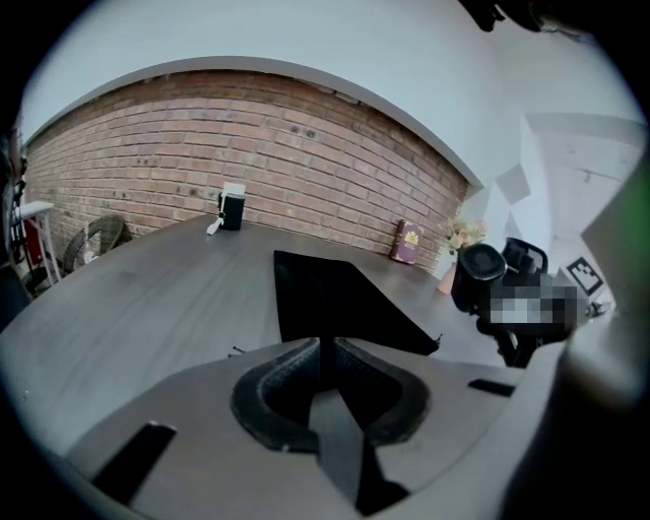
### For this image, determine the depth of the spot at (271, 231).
0.619m

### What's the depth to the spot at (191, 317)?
0.152m

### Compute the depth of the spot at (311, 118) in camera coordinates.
0.523m

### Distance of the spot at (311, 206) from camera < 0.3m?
no

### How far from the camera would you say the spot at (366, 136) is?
0.594m

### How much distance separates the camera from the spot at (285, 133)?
0.531m

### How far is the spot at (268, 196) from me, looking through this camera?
0.622m

